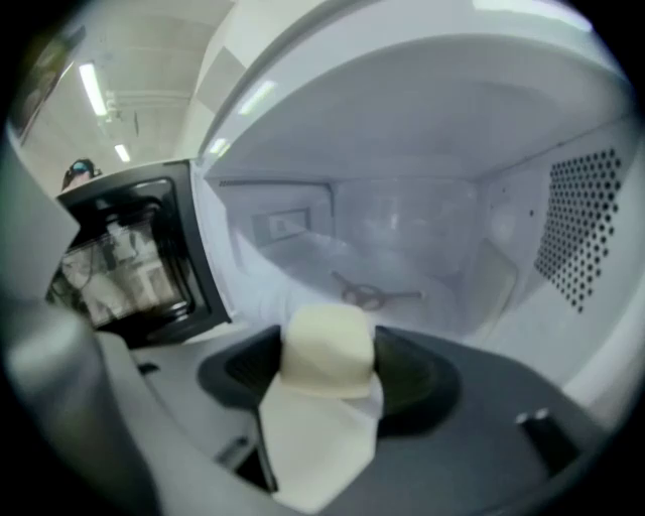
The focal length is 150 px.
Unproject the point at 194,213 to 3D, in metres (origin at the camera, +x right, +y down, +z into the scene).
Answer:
(-0.159, -0.050, 0.148)

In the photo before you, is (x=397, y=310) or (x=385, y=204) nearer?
(x=397, y=310)

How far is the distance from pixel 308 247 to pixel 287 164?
0.592 ft

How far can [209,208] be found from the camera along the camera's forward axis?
15.2cm

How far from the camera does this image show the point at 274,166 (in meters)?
0.170

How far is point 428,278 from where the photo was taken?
9.39 inches

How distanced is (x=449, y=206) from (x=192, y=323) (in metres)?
0.443

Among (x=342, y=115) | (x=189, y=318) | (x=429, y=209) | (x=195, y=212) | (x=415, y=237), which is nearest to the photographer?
(x=342, y=115)

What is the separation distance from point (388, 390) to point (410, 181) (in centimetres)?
28.1

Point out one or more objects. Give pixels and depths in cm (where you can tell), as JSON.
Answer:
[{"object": "dark-windowed door", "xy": [136, 253]}, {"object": "open microwave", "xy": [443, 233], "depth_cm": 22.2}]

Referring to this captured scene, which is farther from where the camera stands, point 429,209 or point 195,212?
point 429,209

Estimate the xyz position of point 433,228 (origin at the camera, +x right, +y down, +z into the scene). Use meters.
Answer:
(0.192, -0.046, 0.231)

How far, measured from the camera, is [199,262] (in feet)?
0.532

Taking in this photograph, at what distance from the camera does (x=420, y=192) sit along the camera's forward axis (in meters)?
0.223

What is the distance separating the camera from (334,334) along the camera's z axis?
0.264 feet

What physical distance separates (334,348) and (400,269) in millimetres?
240

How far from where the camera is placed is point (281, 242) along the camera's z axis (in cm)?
27.7

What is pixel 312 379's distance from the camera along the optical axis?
0.227ft
